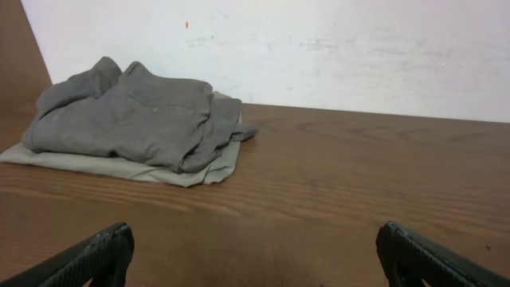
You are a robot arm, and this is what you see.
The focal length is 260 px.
Relative to my fingers, the garment at pixel (140, 116) is on my left.
Looking through the camera, the garment at pixel (140, 116) is about forty-three centimetres away.
